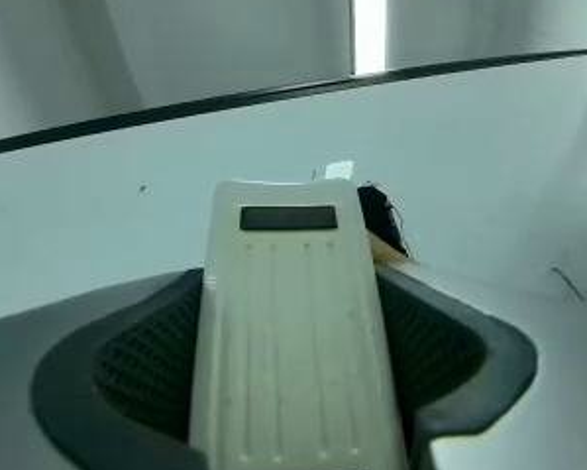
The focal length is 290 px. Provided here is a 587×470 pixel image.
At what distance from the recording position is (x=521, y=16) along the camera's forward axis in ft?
4.76

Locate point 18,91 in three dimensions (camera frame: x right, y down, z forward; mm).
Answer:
(-1155, -494, 853)

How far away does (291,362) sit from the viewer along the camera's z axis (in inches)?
3.34

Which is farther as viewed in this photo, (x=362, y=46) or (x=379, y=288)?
(x=362, y=46)

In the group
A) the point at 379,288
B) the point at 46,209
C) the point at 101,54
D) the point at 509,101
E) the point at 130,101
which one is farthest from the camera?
the point at 130,101

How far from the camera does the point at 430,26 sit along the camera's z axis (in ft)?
5.31

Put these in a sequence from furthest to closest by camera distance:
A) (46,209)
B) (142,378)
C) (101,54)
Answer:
(101,54) > (46,209) > (142,378)

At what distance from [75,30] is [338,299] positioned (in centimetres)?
202.4

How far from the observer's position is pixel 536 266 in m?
0.13

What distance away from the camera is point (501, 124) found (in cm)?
20.2

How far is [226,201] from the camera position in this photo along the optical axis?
9.5cm

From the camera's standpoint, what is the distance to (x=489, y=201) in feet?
0.51

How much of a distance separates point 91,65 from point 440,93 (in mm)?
1978

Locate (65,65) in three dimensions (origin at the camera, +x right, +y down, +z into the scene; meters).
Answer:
(-1.260, -0.819, 1.172)

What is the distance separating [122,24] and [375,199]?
1.90 m

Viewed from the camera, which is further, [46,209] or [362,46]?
[362,46]

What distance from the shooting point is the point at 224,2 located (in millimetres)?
1305

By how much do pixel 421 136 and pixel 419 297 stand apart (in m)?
0.16

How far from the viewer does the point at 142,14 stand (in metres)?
1.23

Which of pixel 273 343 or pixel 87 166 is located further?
pixel 87 166

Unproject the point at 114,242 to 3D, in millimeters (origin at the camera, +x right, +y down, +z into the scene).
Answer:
(-90, 9, 142)

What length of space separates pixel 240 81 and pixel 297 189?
6.371 feet

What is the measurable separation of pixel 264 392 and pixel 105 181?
6.28 inches
